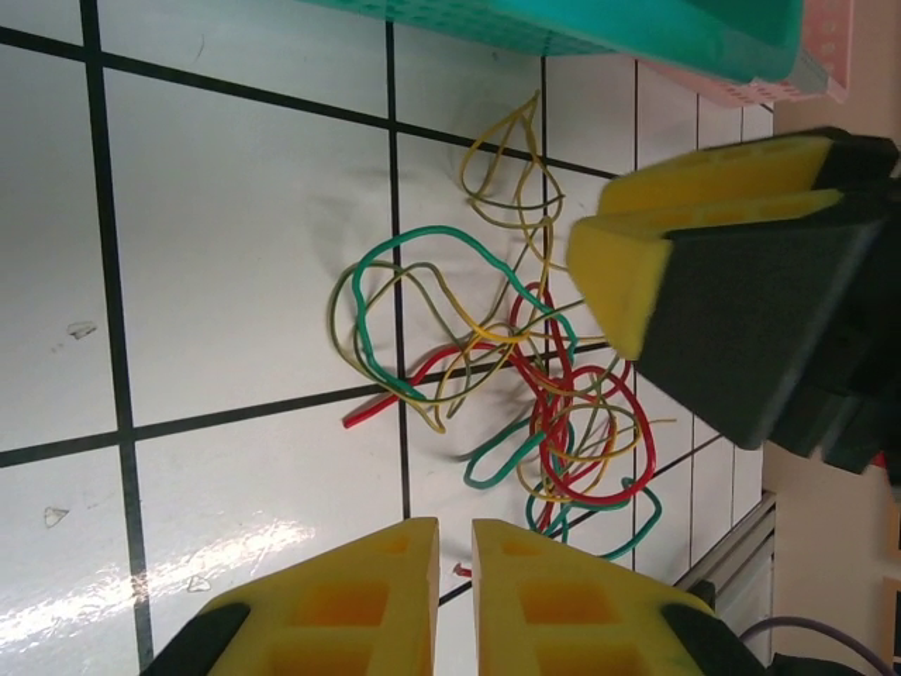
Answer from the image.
To be horizontally centred in the photo, the pink plastic basket at [821, 71] would need to move left.
depth from camera, the pink plastic basket at [821, 71] vs the teal basket at [739, 41]: farther
Relative to the gripper, the teal basket at [739, 41] is on the right.
